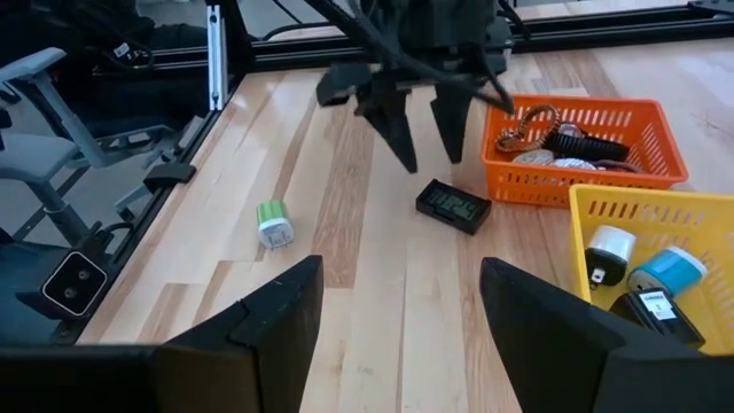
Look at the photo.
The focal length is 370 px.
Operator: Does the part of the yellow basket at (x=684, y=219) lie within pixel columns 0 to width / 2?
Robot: No
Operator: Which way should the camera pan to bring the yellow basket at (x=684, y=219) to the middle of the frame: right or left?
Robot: Right
